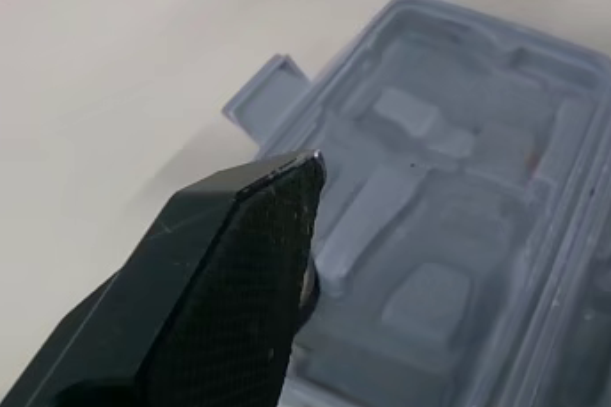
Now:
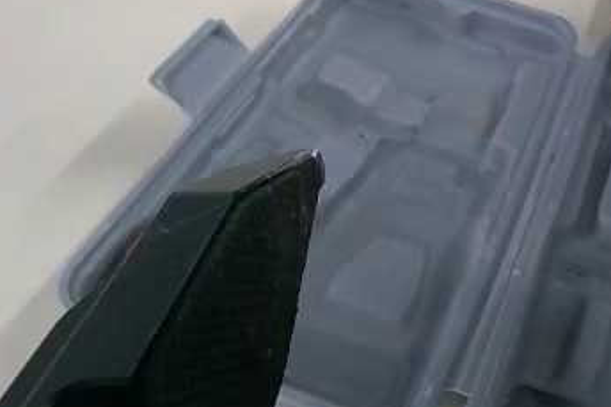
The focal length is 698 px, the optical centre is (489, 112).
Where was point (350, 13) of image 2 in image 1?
[404, 45]
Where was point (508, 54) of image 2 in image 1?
[552, 88]
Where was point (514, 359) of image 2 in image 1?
[551, 385]
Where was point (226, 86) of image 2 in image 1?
[290, 117]
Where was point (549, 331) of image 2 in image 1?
[585, 359]
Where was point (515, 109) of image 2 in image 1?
[558, 143]
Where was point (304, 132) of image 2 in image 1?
[359, 161]
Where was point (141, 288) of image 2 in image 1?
on the gripper
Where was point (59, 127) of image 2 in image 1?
[139, 151]
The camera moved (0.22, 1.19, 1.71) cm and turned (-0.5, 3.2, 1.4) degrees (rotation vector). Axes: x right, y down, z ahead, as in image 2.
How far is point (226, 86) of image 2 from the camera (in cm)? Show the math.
In image 1: (290, 117)
Lens distortion: small
With the camera's turn undone = (290, 117) rotated by (0.5, -3.2, -1.4) degrees = (247, 116)
Parallax in y = 116 - 86 = 30 px
Pixels from centre = 116 - 112 = 4 px
Depth = (focal length * move down - pixels from centre * move ahead) / parallax = (698 * 1.19 - 4 * 1.71) / 30 = (830.62 - 6.84) / 30 = 823.78 / 30 = 27.5 cm
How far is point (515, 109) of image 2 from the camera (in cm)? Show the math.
In image 1: (558, 143)
Lens distortion: small
With the camera's turn undone = (558, 143) rotated by (0.5, -3.2, -1.4) degrees = (519, 136)
Parallax in y = 136 - 109 = 27 px
Pixels from centre = 136 - 112 = 24 px
Depth = (focal length * move down - pixels from centre * move ahead) / parallax = (698 * 1.19 - 24 * 1.71) / 27 = (830.62 - 41.04) / 27 = 789.58 / 27 = 29.2 cm
